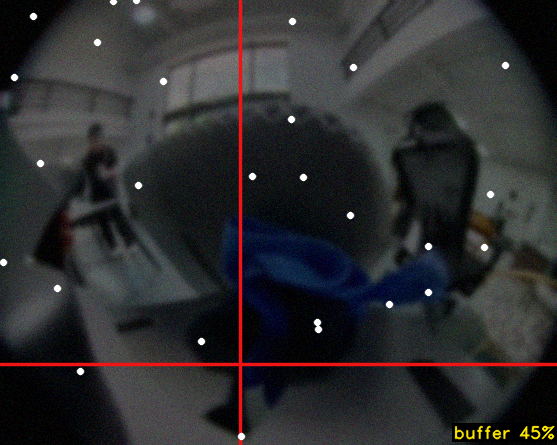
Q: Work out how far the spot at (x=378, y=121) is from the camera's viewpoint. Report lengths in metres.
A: about 2.21 m
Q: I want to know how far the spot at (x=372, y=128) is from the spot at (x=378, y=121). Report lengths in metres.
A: about 0.26 m
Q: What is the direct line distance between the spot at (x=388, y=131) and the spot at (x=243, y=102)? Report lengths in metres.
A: about 3.55 m
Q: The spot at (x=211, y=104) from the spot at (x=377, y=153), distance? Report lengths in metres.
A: about 4.16 m
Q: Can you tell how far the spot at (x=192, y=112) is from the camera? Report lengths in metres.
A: about 2.35 m
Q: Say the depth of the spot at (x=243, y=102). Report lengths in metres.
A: about 2.34 m
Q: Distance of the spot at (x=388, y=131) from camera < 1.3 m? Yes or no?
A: no
